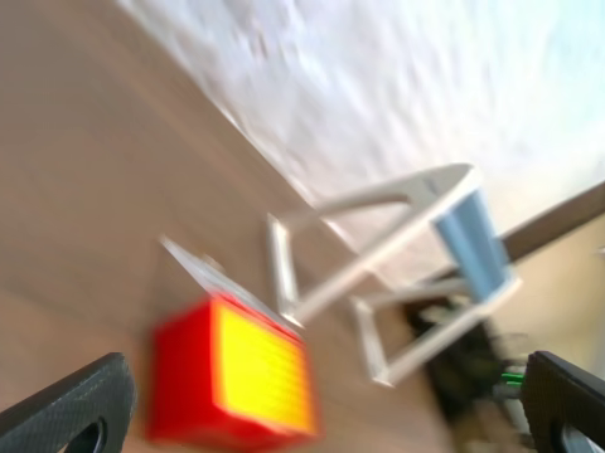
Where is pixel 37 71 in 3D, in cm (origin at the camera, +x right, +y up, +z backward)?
(-21.0, 12.3, -33.0)

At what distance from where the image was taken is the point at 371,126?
736mm

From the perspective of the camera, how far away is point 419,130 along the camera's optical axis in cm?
76.9

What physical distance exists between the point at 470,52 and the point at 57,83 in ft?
1.993

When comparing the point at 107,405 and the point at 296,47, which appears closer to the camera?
the point at 107,405

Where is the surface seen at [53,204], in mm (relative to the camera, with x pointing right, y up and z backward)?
(-170, 15, -284)

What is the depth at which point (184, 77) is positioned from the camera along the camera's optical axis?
580mm

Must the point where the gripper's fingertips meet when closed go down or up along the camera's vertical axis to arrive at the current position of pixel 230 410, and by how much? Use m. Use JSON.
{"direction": "down", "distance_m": 0.076}

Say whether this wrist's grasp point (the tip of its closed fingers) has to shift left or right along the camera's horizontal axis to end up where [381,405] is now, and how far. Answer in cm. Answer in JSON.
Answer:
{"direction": "right", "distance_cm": 12.3}

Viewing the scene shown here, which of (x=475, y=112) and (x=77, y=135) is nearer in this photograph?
(x=77, y=135)

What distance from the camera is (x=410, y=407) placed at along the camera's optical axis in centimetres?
78.8

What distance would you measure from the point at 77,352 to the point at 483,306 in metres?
0.589

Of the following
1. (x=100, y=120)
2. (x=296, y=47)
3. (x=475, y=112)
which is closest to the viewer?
(x=100, y=120)

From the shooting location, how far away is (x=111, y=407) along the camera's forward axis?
3.65 inches

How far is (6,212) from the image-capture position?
0.252 m

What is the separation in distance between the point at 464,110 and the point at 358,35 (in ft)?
0.904

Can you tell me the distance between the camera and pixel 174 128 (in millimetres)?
482

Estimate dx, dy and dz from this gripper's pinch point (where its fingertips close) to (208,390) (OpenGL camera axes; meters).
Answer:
(-0.062, -0.065, -0.157)

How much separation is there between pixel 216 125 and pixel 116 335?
39.1 centimetres

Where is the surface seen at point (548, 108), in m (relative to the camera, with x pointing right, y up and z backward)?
(0.498, 0.238, -0.802)

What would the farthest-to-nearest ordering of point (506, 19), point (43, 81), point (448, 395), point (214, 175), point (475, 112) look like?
1. point (448, 395)
2. point (475, 112)
3. point (506, 19)
4. point (214, 175)
5. point (43, 81)

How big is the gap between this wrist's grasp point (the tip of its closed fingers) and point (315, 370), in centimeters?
43.9

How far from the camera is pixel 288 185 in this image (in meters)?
0.763

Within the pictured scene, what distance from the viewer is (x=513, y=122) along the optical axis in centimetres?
80.7

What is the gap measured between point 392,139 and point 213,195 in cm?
41.4

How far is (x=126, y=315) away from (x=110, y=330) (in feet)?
0.062
